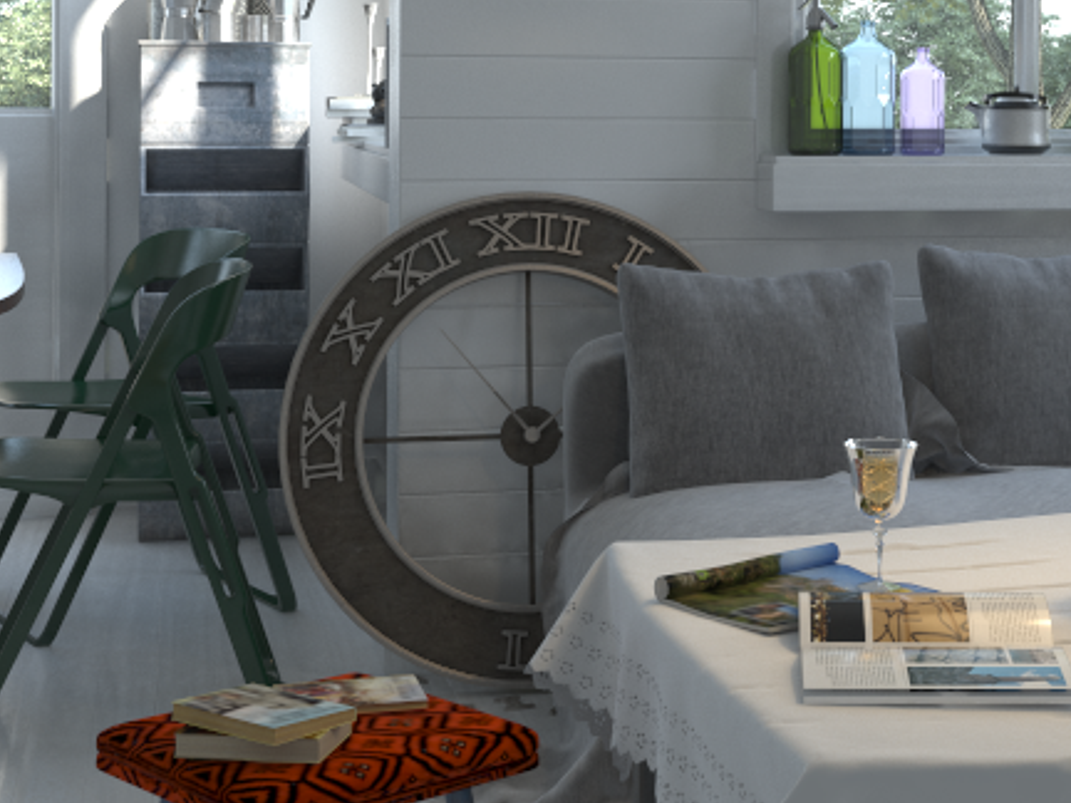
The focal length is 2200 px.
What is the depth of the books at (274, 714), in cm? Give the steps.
Edge pixels: (189, 696), (340, 729)
True size ≈ 19.2 cm
Size in the image = √((340 - 189)² + (729 - 696)²) = 155 px
Depth = focal length · true size / size in the image = 2200 · 19.2 / 155 = 272.5 cm
